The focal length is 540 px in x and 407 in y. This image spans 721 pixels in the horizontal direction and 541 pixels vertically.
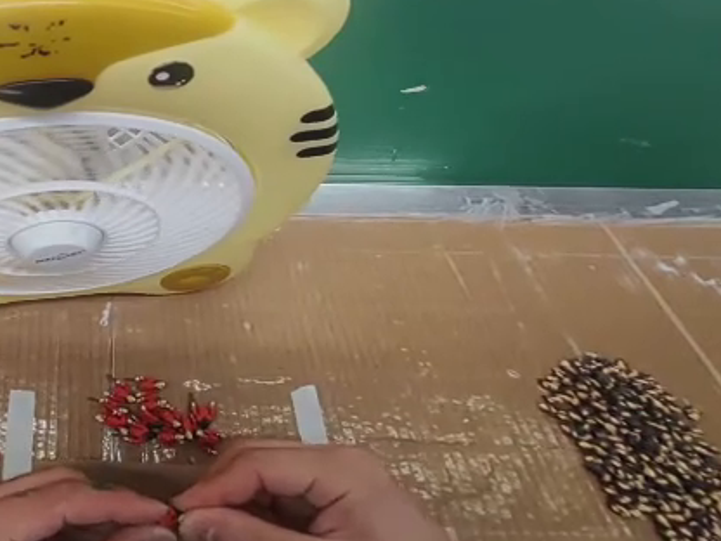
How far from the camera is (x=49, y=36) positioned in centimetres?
11.8

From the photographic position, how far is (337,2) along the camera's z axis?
0.571 feet

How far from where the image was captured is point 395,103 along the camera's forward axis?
200.7 centimetres

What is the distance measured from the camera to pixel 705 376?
522mm

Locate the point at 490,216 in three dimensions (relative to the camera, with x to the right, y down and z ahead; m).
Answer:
(0.093, -0.058, 0.521)

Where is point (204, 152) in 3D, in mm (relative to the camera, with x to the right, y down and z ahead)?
(-51, -56, 209)

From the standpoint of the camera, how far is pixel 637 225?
577mm

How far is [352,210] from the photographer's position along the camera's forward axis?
485mm

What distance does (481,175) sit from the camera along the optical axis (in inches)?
94.00

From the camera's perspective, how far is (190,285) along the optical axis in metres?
0.35

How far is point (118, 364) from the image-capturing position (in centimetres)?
34.5

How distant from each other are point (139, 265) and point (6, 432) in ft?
0.51

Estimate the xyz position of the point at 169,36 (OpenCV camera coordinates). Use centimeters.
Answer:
(-4.5, -8.6, 14.1)
